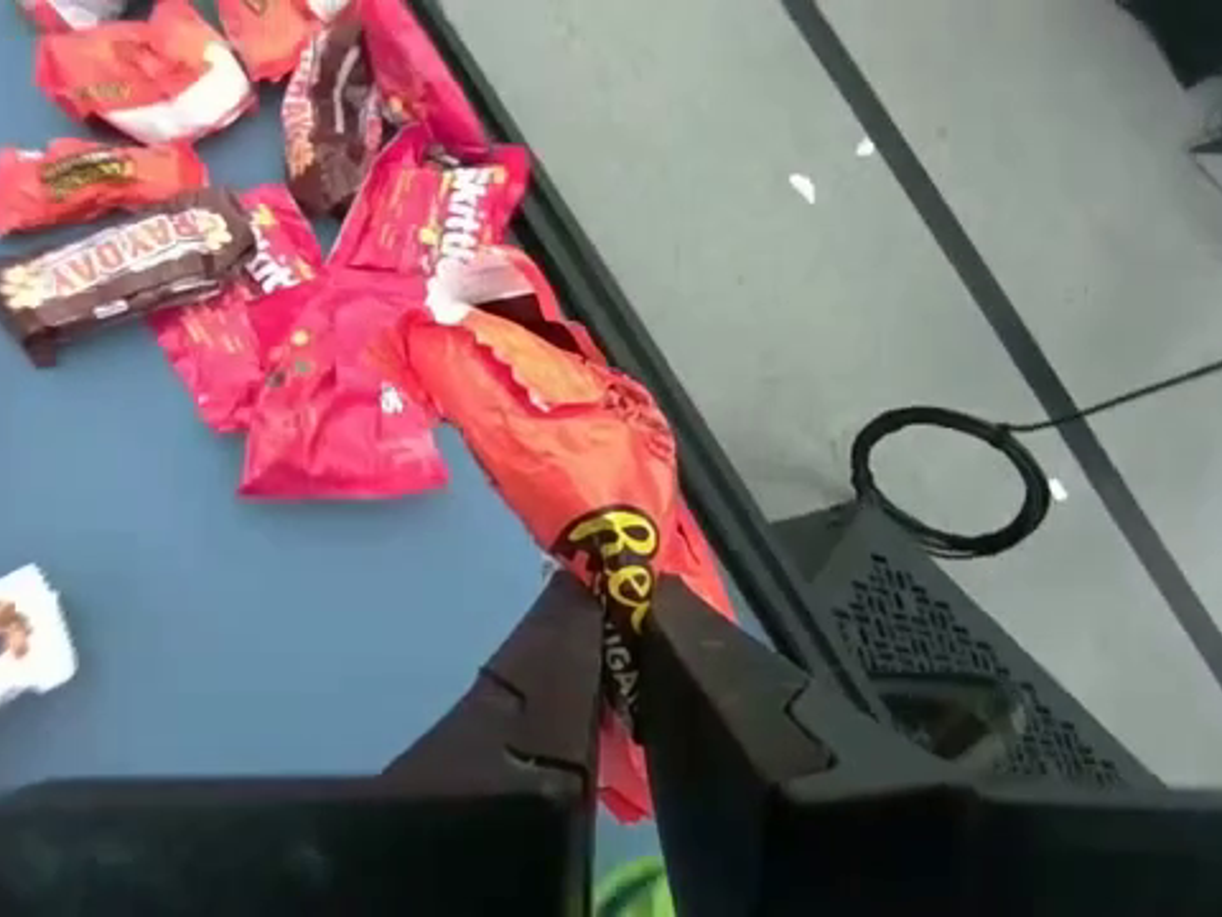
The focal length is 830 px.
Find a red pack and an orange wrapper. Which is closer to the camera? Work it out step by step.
Red pack: pixel (434, 207), depth ~ 32.7 cm
Orange wrapper: pixel (563, 429), depth ~ 9.9 cm
Comparison: 9.9 < 32.7
Closer: orange wrapper
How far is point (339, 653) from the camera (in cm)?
30.5
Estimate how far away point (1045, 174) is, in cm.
164.2
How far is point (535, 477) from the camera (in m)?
0.098
